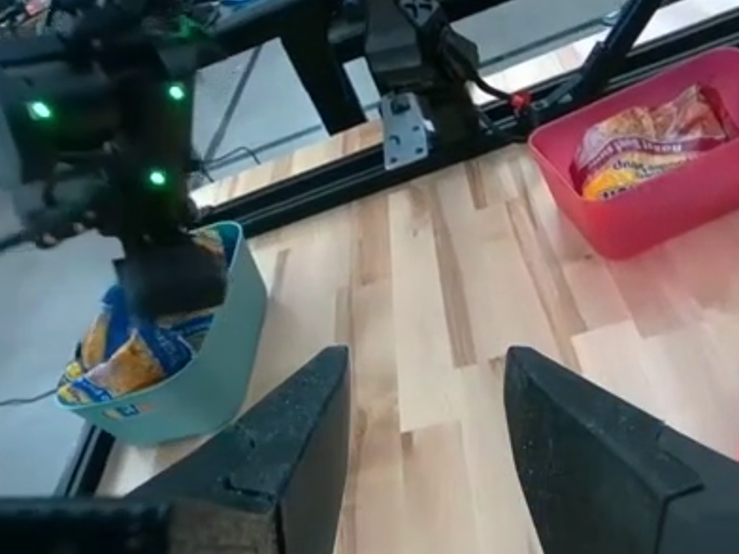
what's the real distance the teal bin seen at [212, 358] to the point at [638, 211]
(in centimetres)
33.5

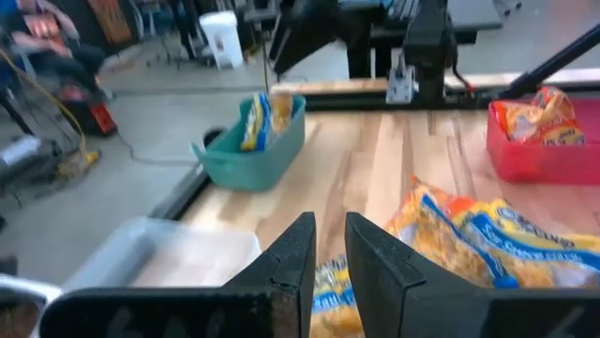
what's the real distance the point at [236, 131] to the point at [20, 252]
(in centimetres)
201.1

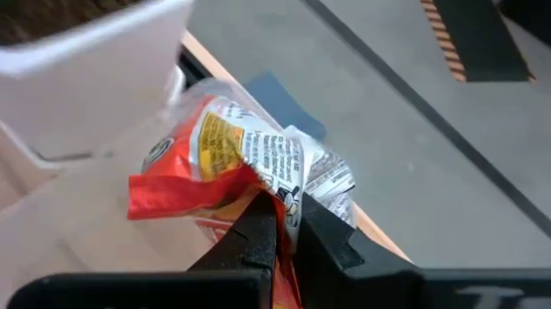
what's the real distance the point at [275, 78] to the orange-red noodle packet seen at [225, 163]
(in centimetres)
116.2

